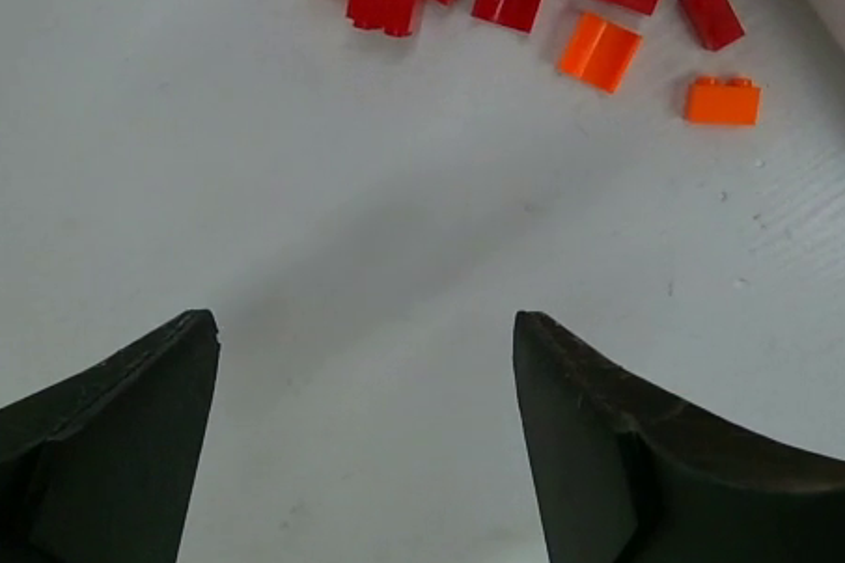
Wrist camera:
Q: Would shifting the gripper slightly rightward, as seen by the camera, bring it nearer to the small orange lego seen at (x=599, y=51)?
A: yes
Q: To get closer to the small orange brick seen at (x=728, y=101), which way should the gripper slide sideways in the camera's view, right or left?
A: right
